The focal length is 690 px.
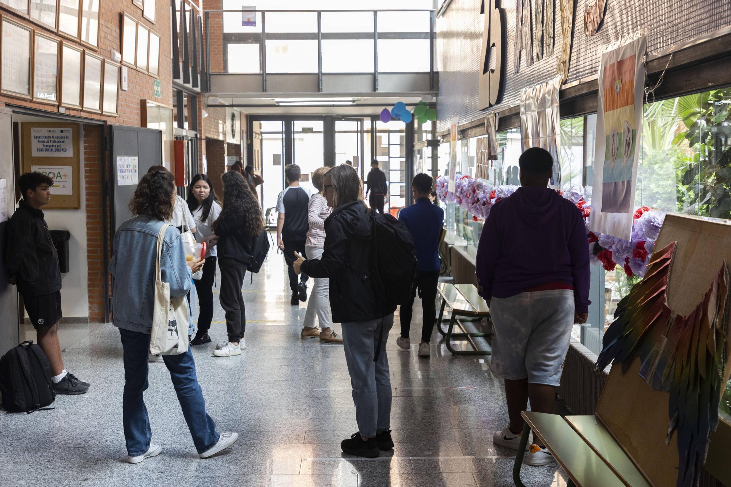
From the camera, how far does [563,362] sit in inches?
139

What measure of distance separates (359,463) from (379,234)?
4.04 feet

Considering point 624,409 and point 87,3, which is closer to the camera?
point 624,409

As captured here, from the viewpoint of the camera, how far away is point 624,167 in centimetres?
370

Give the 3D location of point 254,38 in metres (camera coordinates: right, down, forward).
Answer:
(-2.08, -3.83, 12.95)

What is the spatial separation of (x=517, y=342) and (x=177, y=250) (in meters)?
1.79

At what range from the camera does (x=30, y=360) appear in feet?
15.1

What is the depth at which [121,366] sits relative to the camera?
5605 millimetres

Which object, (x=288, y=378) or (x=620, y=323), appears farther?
(x=288, y=378)

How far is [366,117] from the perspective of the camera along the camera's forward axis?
18.5m

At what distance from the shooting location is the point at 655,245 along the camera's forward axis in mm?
2791

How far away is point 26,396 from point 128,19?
482cm

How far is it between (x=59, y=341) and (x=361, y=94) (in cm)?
812

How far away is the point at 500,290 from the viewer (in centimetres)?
350

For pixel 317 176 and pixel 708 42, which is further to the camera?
pixel 317 176

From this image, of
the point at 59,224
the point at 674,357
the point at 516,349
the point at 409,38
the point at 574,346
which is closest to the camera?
the point at 674,357

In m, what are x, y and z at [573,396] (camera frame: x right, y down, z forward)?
(1.31, 0.97, 4.38)

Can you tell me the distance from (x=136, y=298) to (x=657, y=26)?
293 cm

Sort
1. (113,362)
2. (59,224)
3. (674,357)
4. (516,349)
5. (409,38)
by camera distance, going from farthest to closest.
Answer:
(409,38) → (59,224) → (113,362) → (516,349) → (674,357)

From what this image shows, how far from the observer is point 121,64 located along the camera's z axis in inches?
301

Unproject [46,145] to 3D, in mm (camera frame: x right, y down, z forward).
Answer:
(-3234, -992, 7027)

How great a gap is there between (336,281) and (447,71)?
343 inches

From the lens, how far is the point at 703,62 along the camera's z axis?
115 inches
